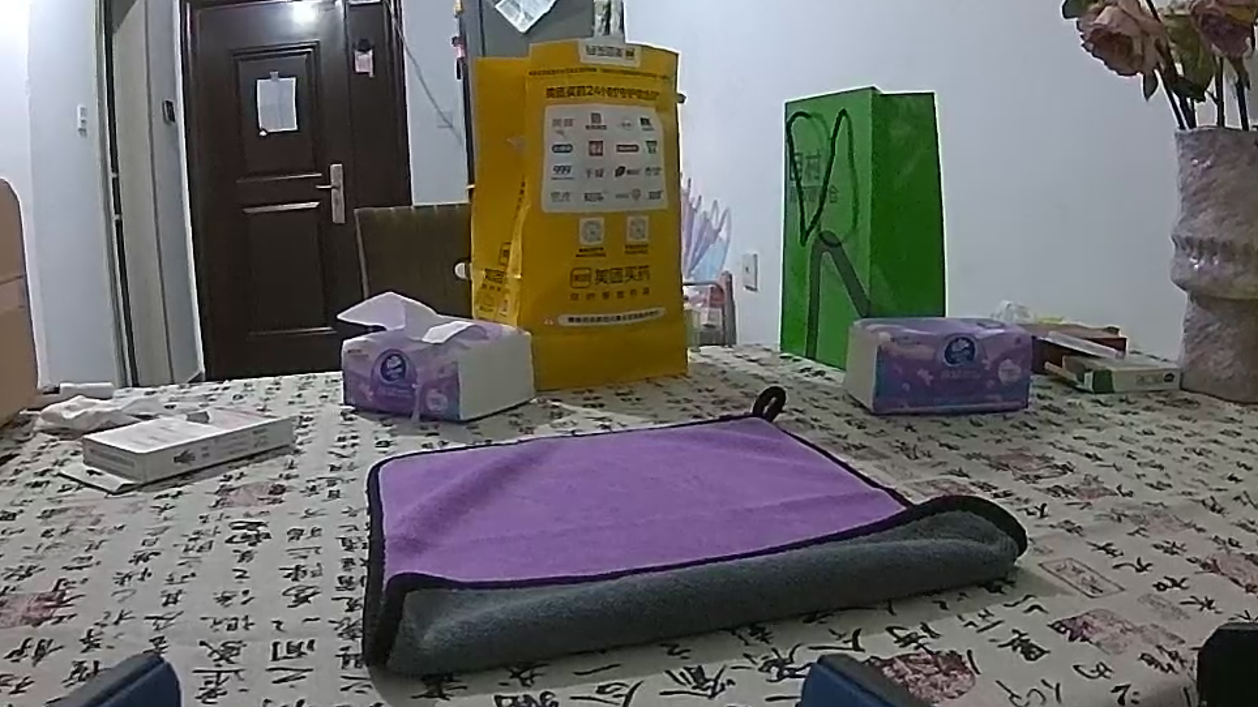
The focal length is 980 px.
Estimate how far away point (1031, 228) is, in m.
1.149
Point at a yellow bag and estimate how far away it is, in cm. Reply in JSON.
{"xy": [574, 210], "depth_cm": 80.2}
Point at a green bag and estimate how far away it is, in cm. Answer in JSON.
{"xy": [864, 151], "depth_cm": 81.9}
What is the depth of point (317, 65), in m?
4.739
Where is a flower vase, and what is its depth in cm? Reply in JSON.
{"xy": [1233, 180], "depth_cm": 62.1}
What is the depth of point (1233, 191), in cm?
62.3
